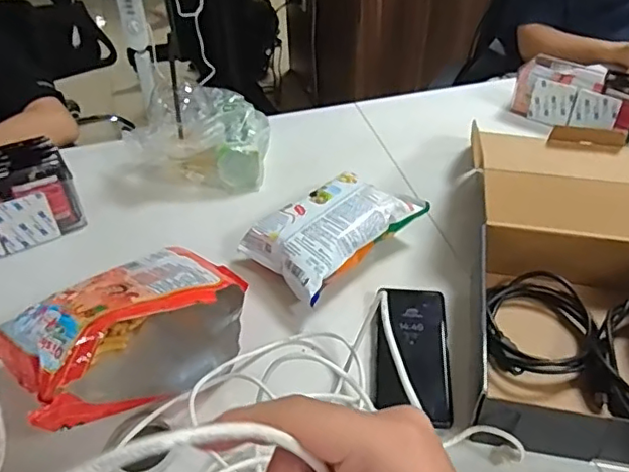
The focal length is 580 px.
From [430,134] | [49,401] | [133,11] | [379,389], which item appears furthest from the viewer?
[133,11]

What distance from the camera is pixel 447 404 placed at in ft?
1.87

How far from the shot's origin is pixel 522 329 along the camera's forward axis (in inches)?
25.07

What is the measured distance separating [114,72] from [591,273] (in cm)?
238.6

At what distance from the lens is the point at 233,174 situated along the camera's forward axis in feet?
2.73

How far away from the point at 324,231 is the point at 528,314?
255 mm

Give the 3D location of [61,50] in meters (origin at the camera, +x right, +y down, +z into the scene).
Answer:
(-0.774, -0.570, 1.801)

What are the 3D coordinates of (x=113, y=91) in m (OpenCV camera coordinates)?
(-0.891, -0.645, 2.599)

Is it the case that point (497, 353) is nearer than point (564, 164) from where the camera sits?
Yes

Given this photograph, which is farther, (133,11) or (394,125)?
(133,11)

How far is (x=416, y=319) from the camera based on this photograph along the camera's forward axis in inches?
25.13

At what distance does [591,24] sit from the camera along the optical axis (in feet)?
4.12

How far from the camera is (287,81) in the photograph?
261.2 cm

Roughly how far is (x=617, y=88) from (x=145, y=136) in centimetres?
73.0

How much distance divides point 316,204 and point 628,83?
53.5 cm

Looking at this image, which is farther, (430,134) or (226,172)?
(430,134)

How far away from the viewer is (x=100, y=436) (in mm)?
562

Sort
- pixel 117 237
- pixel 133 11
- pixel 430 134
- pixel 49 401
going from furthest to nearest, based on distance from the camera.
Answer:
1. pixel 133 11
2. pixel 430 134
3. pixel 117 237
4. pixel 49 401

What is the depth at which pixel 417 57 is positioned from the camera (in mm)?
1948

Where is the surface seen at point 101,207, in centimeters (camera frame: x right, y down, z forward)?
(-29.7, -4.0, 81.9)

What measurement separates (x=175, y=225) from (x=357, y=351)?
333mm

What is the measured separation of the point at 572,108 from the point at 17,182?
0.81m

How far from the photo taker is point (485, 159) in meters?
0.83
